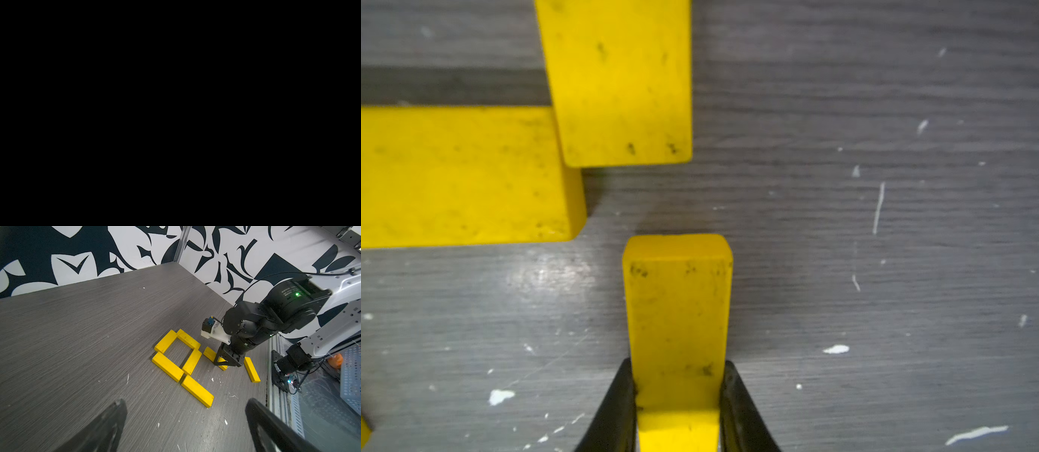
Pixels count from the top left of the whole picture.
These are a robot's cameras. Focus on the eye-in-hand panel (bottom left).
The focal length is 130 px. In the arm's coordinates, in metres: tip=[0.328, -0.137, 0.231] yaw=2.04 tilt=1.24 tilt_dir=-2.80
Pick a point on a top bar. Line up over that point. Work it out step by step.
Top bar: at (166, 341)
Where the gripper would land: (144, 439)
Offset right in the image ≈ 0.018 m
Offset up in the image ≈ 0.219 m
Image right, in the arm's axes = (cos(yaw), sin(yaw)) = (cos(2.04), sin(2.04)) = (-0.452, 0.892)
Image up, in the arm's axes = (-sin(yaw), cos(yaw)) = (-0.892, -0.452)
Move = offset right * image right + offset up * image up = 0.018 * (-0.452, 0.892) + 0.219 * (-0.892, -0.452) = (-0.203, -0.083) m
New position = tip + move = (0.328, -0.137) + (-0.203, -0.083) = (0.125, -0.220) m
Length of the move = sqrt((-0.203)^2 + (-0.083)^2) = 0.219 m
Already lined up (within 0.02 m)? 0.219 >= 0.02, so no
